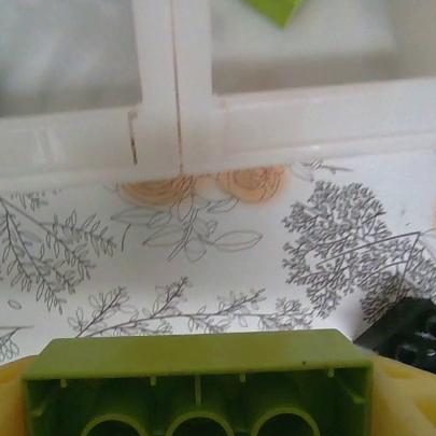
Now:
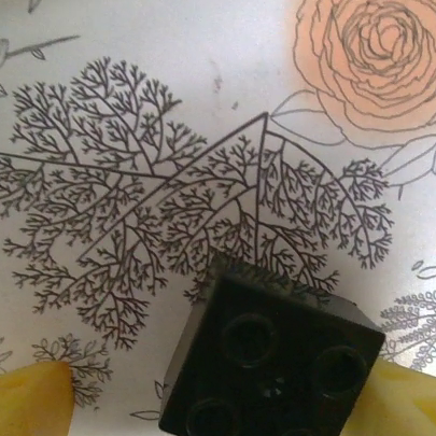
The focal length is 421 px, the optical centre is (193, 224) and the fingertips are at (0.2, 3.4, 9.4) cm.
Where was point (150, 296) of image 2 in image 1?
[343, 295]
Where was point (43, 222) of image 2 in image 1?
[307, 241]
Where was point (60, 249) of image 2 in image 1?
[310, 256]
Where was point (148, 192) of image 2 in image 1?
[359, 246]
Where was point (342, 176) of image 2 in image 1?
out of view
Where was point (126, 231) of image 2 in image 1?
[343, 260]
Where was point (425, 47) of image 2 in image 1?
out of view
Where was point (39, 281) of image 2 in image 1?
[294, 268]
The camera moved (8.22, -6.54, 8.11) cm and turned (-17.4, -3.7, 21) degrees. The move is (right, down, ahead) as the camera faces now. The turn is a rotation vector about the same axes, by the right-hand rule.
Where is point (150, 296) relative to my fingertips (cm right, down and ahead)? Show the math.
Same point in image 1: (343, 295)
Lens distortion: small
With the camera's turn undone = (343, 295) rotated by (17.4, 3.7, -21) degrees = (369, 103)
Disparity in x = 369 − 150 = 219 px
Pixels from centre = 369 − 193 = 176 px
Depth = (focal length × move right − pixels from centre × move ahead) ÷ disparity = (421 × 8.22 − 176 × 8.11) ÷ 219 = (3460.62 − 1427.36) ÷ 219 = 2033.26 ÷ 219 = 9.3 cm
Right of the camera = (x − centre x) × depth ÷ focal length = (150 − 193) × 9.3 ÷ 421 = -0.9 cm
Down from the camera = (y − centre y) × depth ÷ focal length = (296 − 224) × 9.3 ÷ 421 = 1.6 cm
Offset = (right, down, depth) − fingertips = (-0.9, 1.6, 9.3) − (0.2, 3.4, 9.4) = (-1.1, -1.8, -0.1) cm
Between the fingers? maybe
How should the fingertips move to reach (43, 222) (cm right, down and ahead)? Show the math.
Same point in image 1: (307, 241)
Lens distortion: small
With the camera's turn undone = (307, 241) rotated by (17.4, 3.7, -21) degrees = (317, 61)
Disparity in x = 317 − 43 = 274 px
Pixels from centre = 317 − 193 = 124 px
Depth = (focal length × move right − pixels from centre × move ahead) ÷ disparity = (421 × 8.22 − 124 × 8.11) ÷ 274 = (3460.62 − 1005.64) ÷ 274 = 2454.98 ÷ 274 = 9.0 cm
Right of the camera = (x − centre x) × depth ÷ focal length = (43 − 193) × 9.0 ÷ 421 = -3.2 cm
Down from the camera = (y − centre y) × depth ÷ focal length = (222 − 224) × 9.0 ÷ 421 = 0.0 cm
Offset = (right, down, depth) − fingertips = (-3.2, 0.0, 9.0) − (0.2, 3.4, 9.4) = (-3.4, -3.4, -0.4) cm
Between the fingers? no
